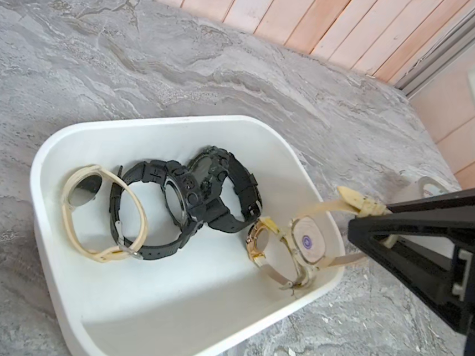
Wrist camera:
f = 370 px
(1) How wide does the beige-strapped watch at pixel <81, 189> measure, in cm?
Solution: around 6.5 centimetres
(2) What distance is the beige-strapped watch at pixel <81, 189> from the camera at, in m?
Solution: around 0.284 metres
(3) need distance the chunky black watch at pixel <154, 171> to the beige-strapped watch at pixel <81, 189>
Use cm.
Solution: around 5.9 centimetres
